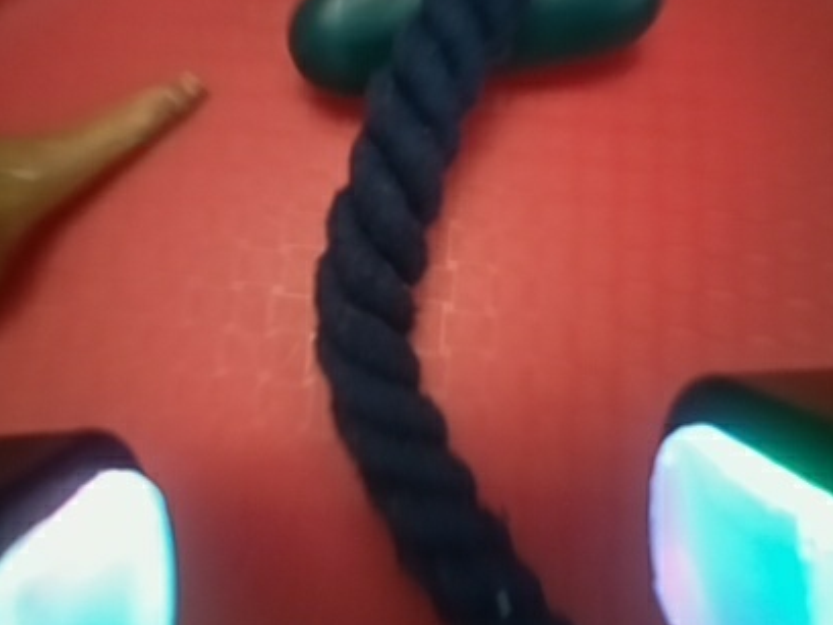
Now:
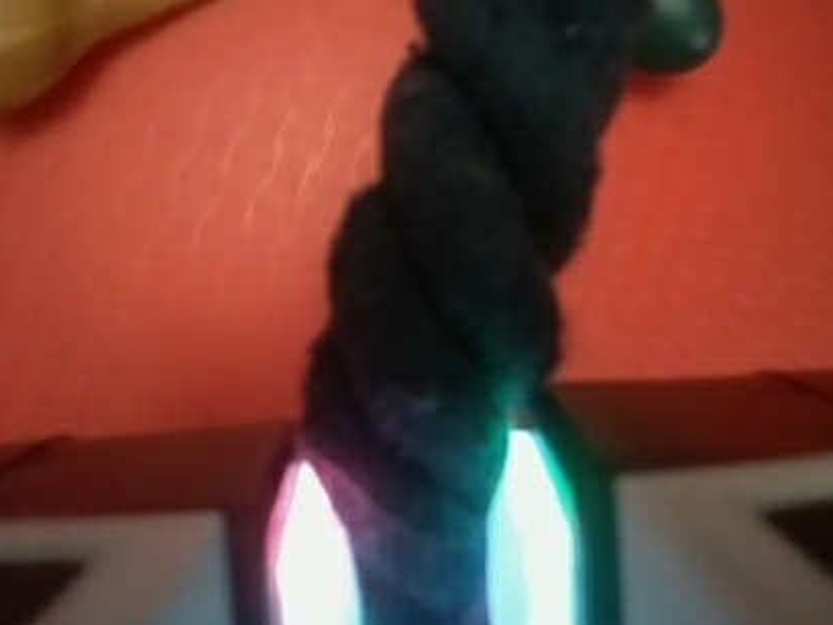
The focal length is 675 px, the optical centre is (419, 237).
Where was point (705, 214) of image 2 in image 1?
[716, 223]
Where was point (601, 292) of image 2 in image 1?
[627, 340]
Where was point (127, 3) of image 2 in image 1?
[51, 179]
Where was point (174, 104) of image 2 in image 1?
[124, 267]
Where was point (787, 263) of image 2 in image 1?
[828, 249]
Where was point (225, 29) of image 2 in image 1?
[159, 180]
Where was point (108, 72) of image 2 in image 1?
[55, 253]
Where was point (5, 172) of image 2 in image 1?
out of view
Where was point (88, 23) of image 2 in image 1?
[15, 209]
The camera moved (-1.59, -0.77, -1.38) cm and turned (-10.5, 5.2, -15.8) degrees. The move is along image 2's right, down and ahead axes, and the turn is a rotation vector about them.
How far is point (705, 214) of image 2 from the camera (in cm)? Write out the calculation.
In image 1: (716, 223)
Lens distortion: small
Without the rotation = (716, 223) rotated by (10.5, -5.2, 15.8) degrees = (658, 174)
Disparity in x = 658 - 705 = -47 px
Pixels from centre = 658 - 419 = 239 px
Depth = (focal length * move right - pixels from centre * move ahead) / disparity = (675 * (-1.59) - 239 * (-1.38)) / (-47) = (-1073.25 - (-329.82)) / (-47) = -743.43 / (-47) = 15.8 cm
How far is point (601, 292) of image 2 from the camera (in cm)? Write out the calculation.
In image 1: (627, 340)
Lens distortion: small
Without the rotation = (627, 340) rotated by (10.5, -5.2, 15.8) degrees = (542, 258)
Disparity in x = 542 - 601 = -59 px
Pixels from centre = 542 - 419 = 123 px
Depth = (focal length * move right - pixels from centre * move ahead) / disparity = (675 * (-1.59) - 123 * (-1.38)) / (-59) = (-1073.25 - (-169.74)) / (-59) = -903.51 / (-59) = 15.3 cm
